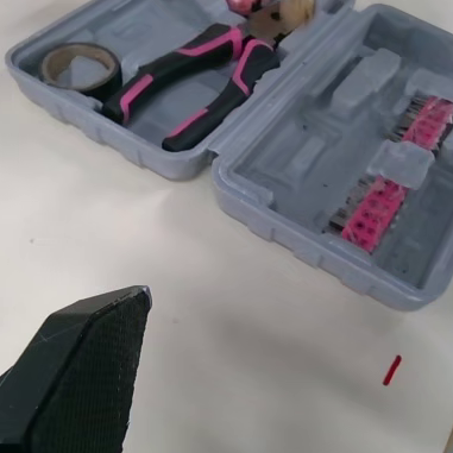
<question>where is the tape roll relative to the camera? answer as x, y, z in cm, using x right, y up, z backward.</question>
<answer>(-11.3, 11.4, -25.5)</answer>
